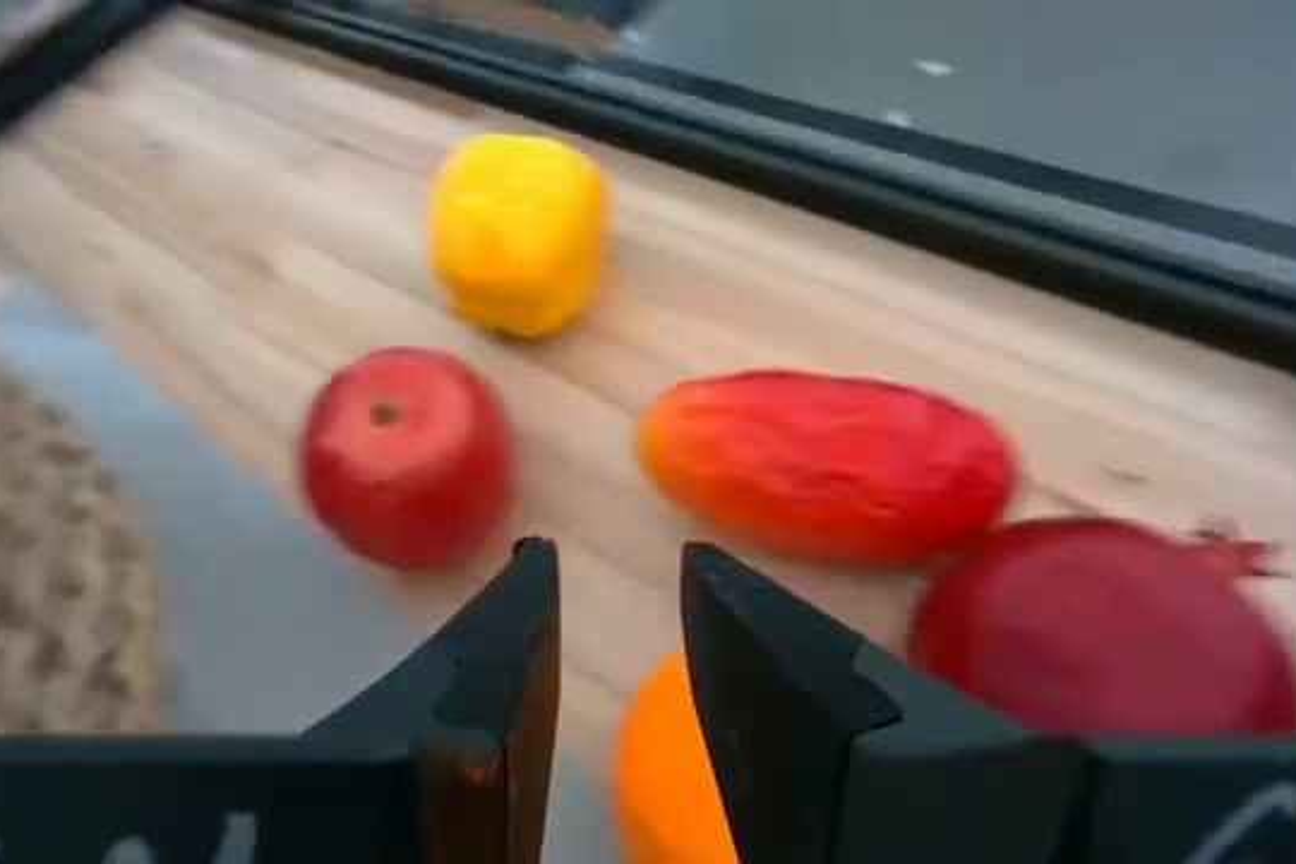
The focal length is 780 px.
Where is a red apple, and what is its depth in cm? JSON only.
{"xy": [402, 452], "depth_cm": 25.4}
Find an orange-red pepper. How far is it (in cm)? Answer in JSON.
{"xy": [826, 464], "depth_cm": 23.3}
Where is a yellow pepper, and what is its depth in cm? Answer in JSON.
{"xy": [519, 229], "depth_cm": 30.8}
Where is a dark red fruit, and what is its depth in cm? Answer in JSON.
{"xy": [1100, 630], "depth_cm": 18.4}
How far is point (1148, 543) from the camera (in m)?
0.199
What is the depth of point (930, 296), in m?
0.321
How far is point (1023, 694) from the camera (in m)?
0.184
